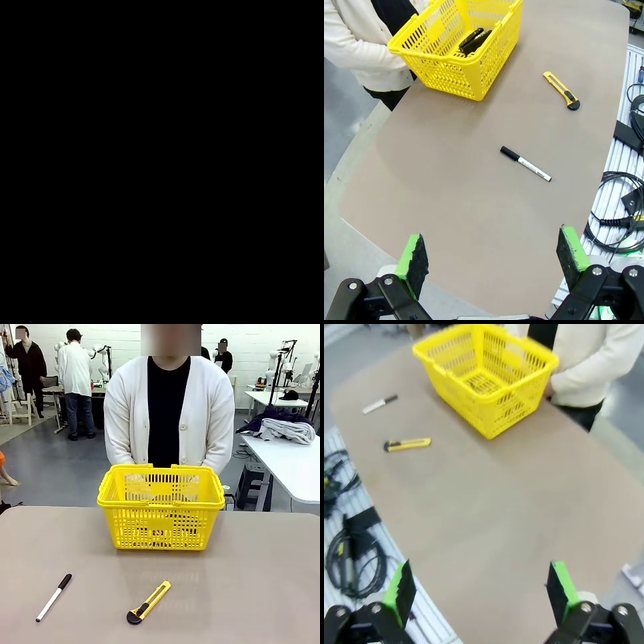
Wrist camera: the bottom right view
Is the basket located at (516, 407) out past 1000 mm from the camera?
no
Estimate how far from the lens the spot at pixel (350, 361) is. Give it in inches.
102.5 in
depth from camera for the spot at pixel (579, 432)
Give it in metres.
0.668 m
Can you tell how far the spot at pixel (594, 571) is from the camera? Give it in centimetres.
48.8 cm
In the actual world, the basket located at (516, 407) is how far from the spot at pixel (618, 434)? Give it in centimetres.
156.6 cm
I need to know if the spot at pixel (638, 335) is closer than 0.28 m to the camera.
no
